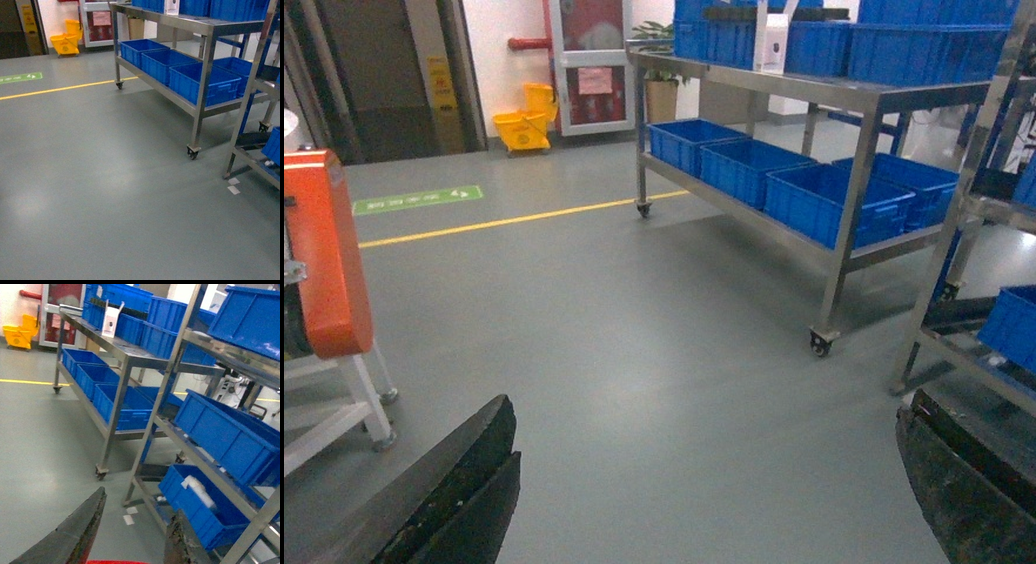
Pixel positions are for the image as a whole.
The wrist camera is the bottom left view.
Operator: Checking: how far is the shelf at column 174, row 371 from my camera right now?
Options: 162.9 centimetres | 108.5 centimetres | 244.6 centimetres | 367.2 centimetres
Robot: 108.5 centimetres
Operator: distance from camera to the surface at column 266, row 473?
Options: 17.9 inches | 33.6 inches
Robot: 33.6 inches
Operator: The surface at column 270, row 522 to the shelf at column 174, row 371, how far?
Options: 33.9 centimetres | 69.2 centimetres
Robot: 69.2 centimetres
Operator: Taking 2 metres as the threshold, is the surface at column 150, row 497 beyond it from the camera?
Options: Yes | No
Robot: No
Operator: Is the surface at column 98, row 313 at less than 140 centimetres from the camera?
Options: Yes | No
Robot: No
